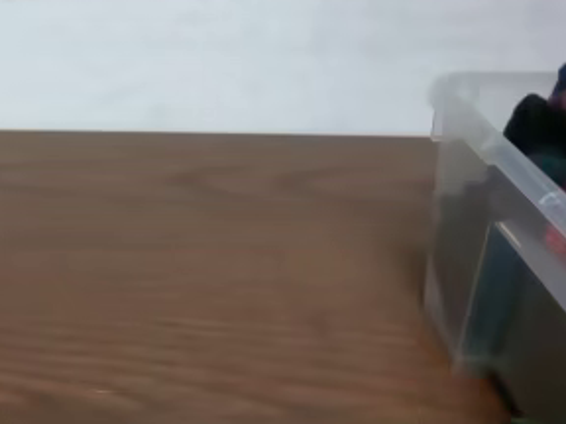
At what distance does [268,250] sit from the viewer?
447mm

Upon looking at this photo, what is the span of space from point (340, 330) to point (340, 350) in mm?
18

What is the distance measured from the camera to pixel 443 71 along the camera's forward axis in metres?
0.62

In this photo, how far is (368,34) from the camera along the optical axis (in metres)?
0.59

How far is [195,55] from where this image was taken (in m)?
0.58

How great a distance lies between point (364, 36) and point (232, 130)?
0.478 feet

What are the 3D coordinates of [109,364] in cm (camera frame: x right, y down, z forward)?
(-9.4, 8.3, 33.5)

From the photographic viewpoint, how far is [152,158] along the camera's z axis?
56.4 centimetres

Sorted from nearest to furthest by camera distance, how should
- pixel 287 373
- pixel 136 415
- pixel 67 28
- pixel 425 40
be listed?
pixel 136 415
pixel 287 373
pixel 67 28
pixel 425 40

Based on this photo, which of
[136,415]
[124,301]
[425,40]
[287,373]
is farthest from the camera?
[425,40]

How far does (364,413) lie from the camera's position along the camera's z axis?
0.33 metres

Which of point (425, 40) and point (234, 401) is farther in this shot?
point (425, 40)

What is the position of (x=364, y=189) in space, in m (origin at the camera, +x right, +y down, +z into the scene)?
(0.063, -0.018, 0.538)

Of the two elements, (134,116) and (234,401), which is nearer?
(234,401)

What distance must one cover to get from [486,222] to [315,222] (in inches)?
7.59

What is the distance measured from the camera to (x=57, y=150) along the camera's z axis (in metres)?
0.56

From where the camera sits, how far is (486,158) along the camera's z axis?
0.29 metres

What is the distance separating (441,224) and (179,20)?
1.069ft

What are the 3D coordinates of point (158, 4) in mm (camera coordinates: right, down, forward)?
(-111, -183, 558)

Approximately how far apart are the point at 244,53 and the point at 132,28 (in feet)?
0.34

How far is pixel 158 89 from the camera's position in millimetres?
595

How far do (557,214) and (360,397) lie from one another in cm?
14.2
